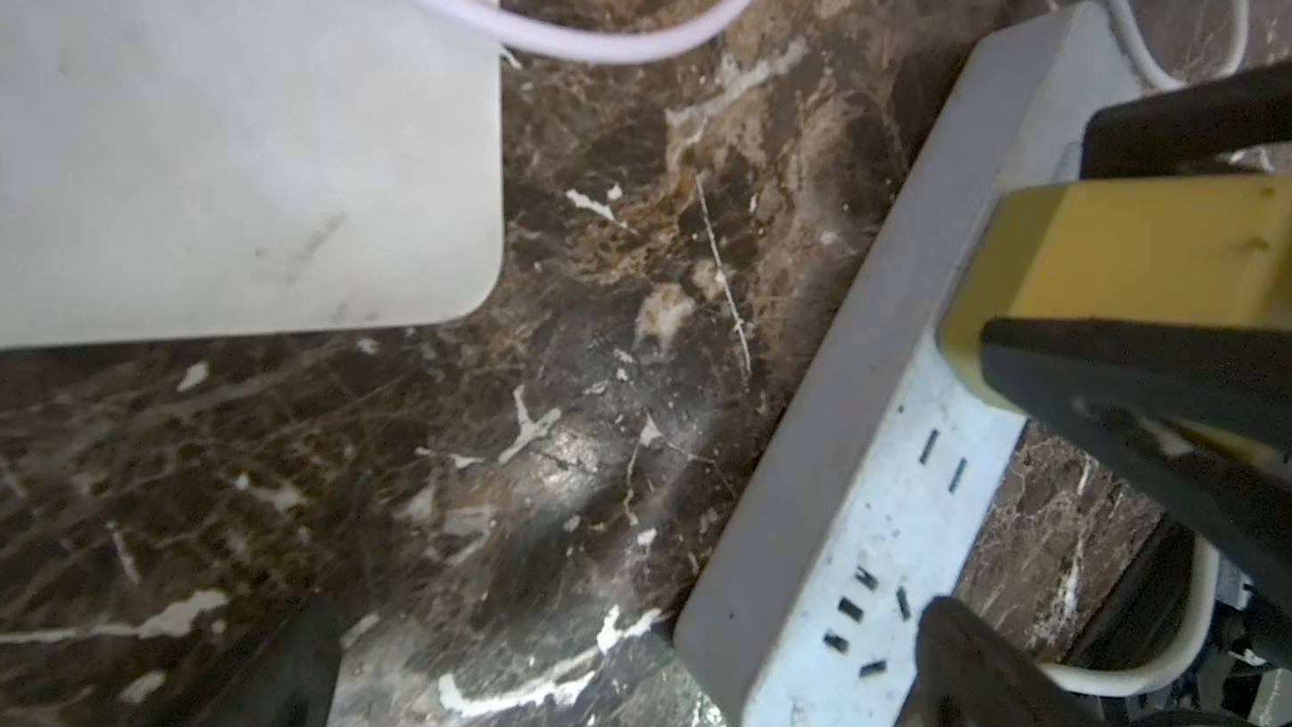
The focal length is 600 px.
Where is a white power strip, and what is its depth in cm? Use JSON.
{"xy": [847, 538], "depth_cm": 11.6}
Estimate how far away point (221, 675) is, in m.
0.08
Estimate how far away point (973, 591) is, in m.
0.19
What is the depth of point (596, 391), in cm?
11.9
